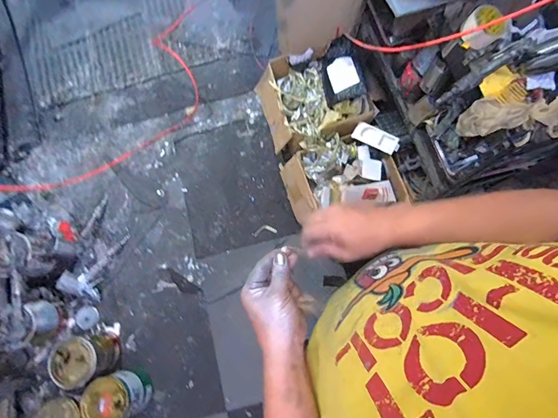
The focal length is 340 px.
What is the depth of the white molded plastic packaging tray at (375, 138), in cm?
127.9
